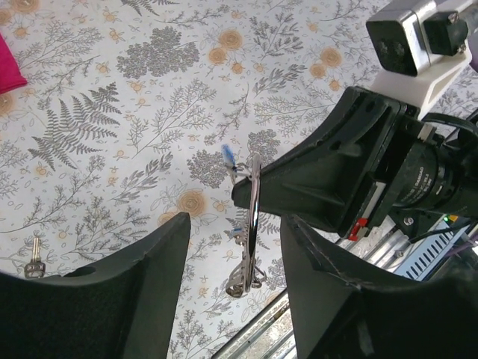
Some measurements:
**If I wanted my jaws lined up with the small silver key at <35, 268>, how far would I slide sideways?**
26.1 cm left.

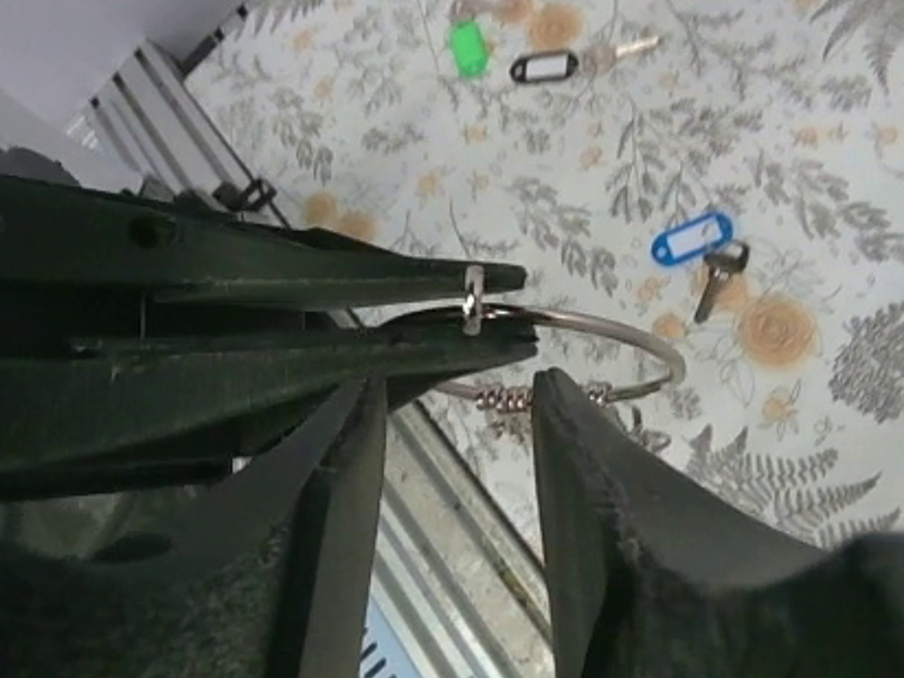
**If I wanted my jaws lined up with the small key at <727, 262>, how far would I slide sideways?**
14.9 cm right.

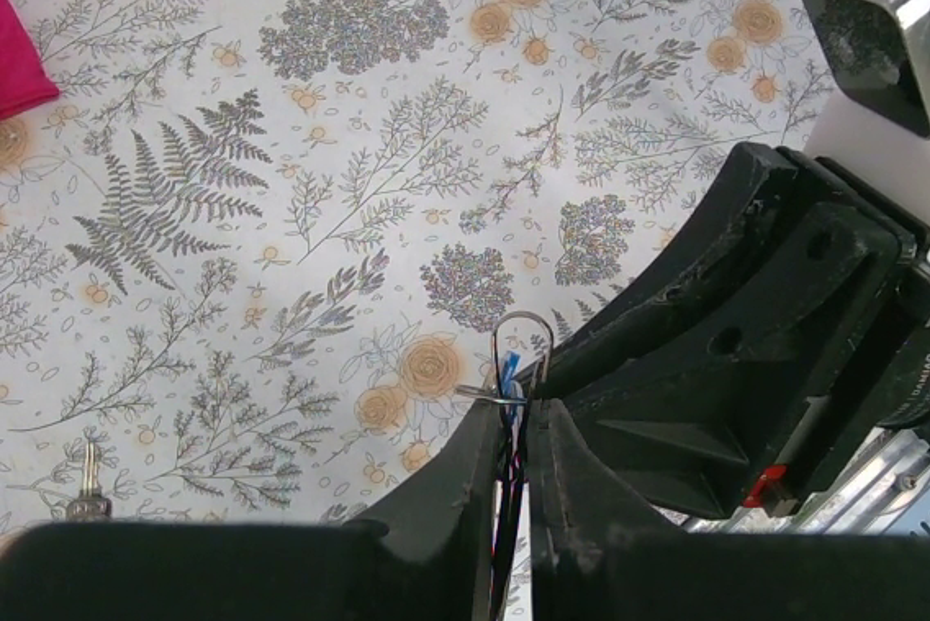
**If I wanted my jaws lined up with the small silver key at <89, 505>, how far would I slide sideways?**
25.7 cm left.

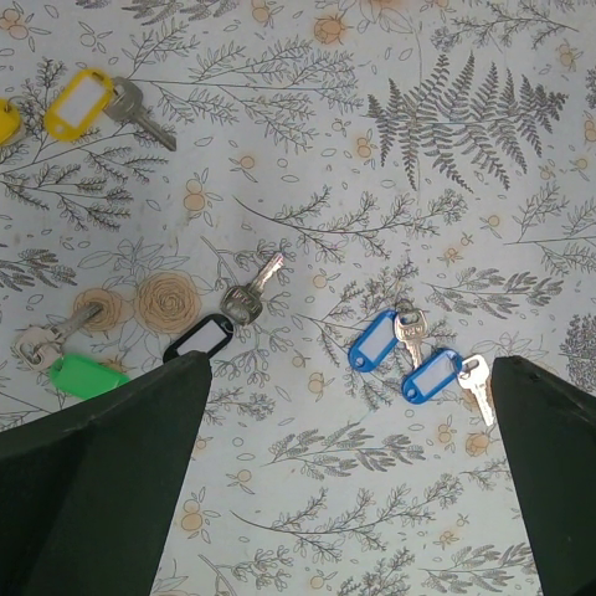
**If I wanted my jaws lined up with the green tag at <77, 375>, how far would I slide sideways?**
16.4 cm left.

